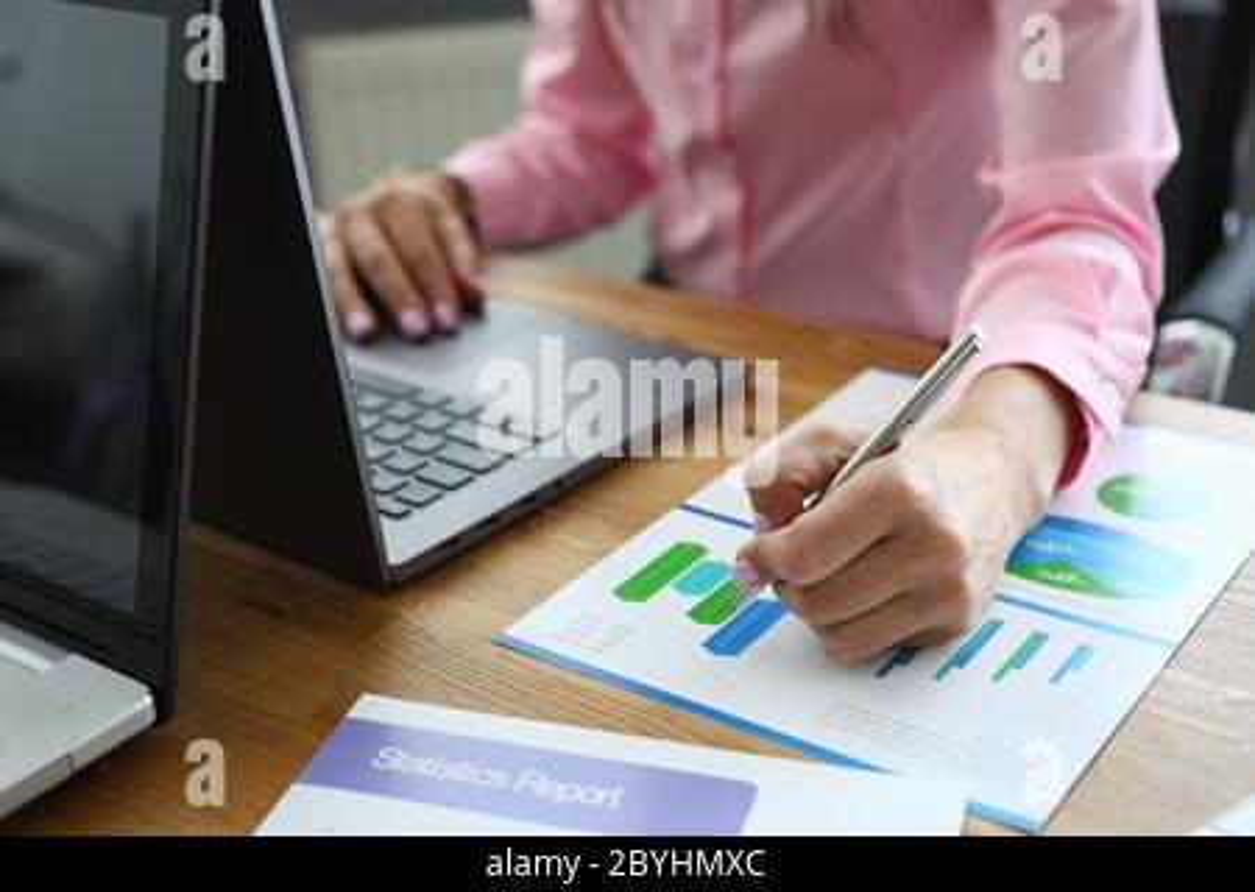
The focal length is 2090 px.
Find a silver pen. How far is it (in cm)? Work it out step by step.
Position in the image: (893, 427)
Edges: (729, 620), (983, 330)
Apparent span = √((983 - 729)² + (620 - 330)²) = 386 px
Real span ≈ 14.2 cm
Distance = focal length · real span / apparent span = 2090 · 14.2 / 386 = 76.9 cm
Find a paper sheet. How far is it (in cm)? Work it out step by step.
Position in the image: (581, 784)
Edges: (308, 773), (960, 806)
Apparent span = √((960 - 308)² + (806 - 773)²) = 653 px
Real span ≈ 22.5 cm
Distance = focal length · real span / apparent span = 2090 · 22.5 / 653 = 72.0 cm
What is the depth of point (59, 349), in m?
0.756
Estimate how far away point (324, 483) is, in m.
0.811
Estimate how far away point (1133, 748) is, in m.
0.728
